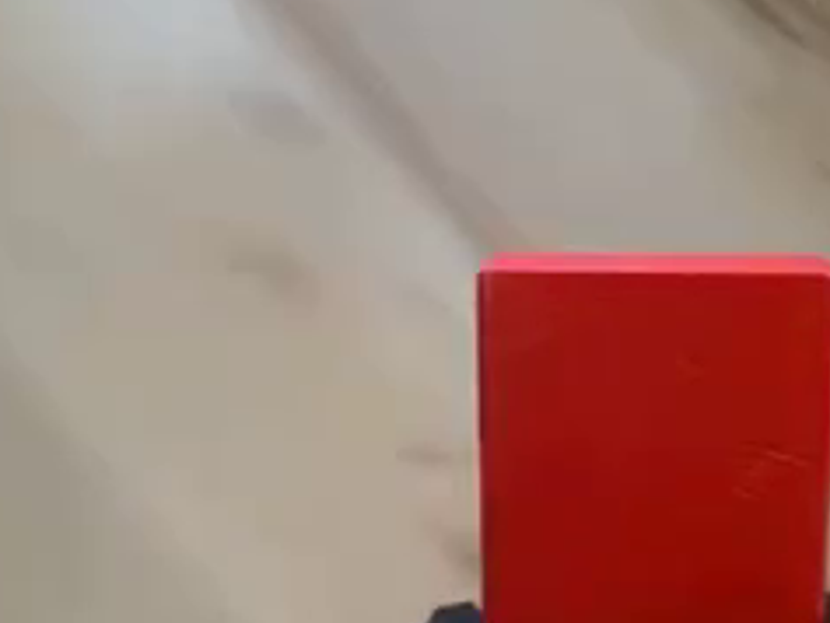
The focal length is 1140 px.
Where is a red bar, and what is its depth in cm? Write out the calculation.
Location: (660, 362)
Endpoints: (485, 584), (821, 584)
Span in the image = 821 - 485 = 336 px
Actual span ~ 2.8 cm
Depth = focal length * actual span / span in the image = 1140 * 2.8 / 336 = 9.5 cm
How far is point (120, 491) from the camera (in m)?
0.23
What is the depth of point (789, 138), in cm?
19.8
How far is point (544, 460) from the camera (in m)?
0.09
